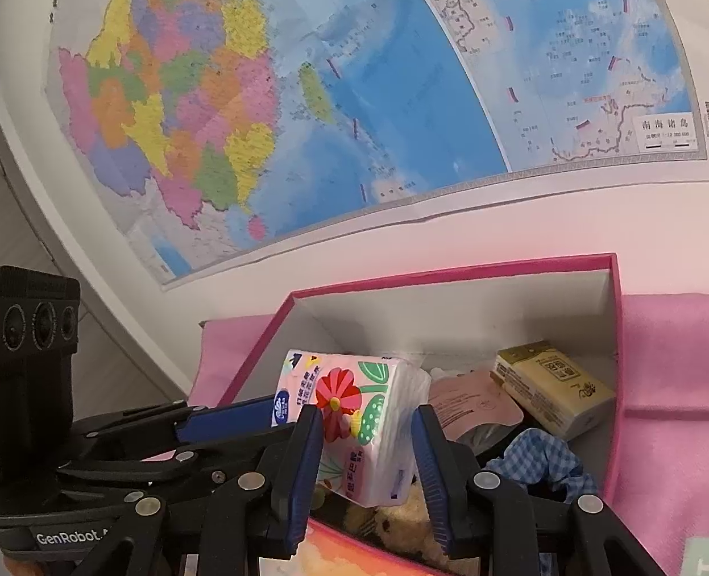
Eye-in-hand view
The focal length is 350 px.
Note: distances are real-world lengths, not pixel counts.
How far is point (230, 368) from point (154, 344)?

It's about 1036 mm.

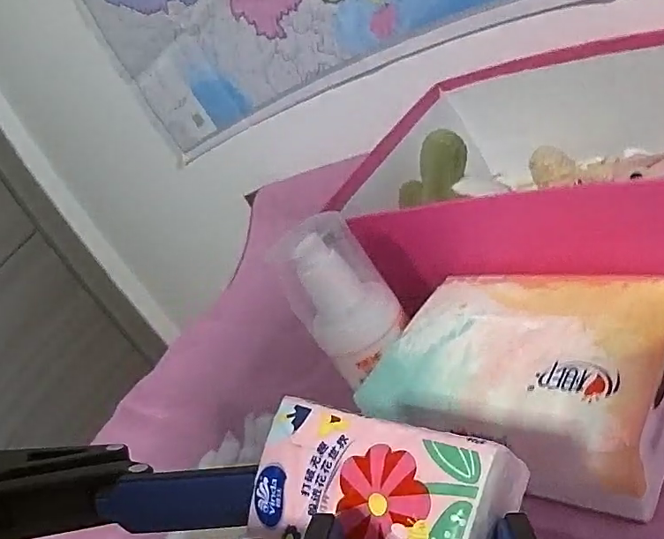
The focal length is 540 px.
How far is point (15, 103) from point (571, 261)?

It's about 1501 mm.

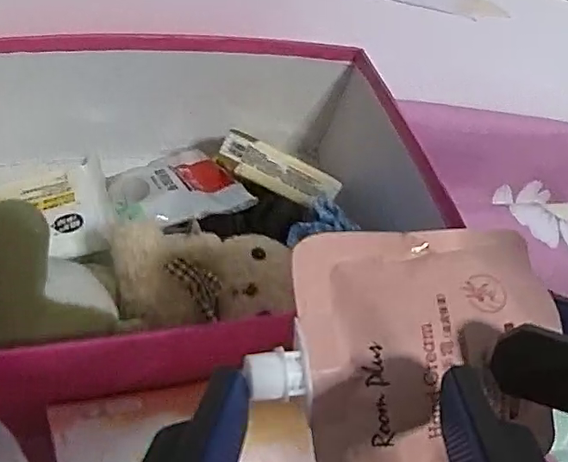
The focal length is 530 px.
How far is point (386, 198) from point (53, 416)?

It's about 210 mm.

